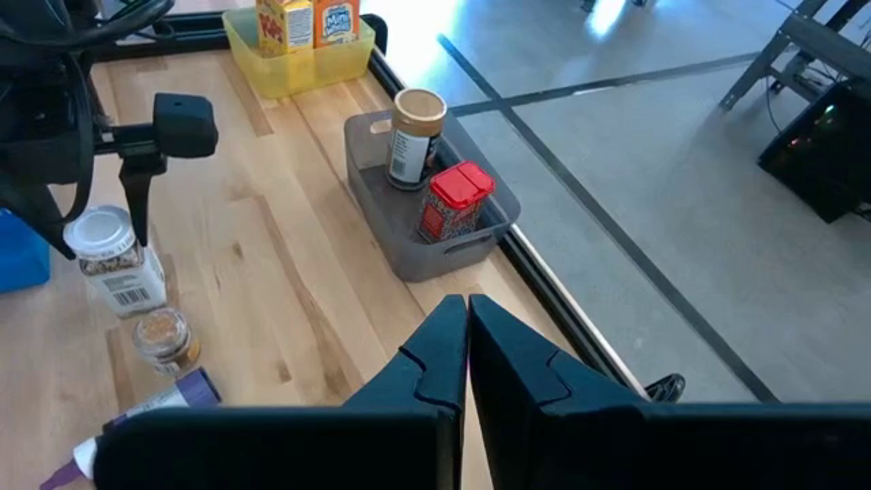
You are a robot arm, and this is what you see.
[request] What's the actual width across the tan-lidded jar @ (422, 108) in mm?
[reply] ~52 mm.
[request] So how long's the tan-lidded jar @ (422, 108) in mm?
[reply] ~117 mm.
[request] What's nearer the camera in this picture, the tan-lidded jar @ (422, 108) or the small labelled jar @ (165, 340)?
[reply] The small labelled jar.
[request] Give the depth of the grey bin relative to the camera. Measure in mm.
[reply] ~448 mm.
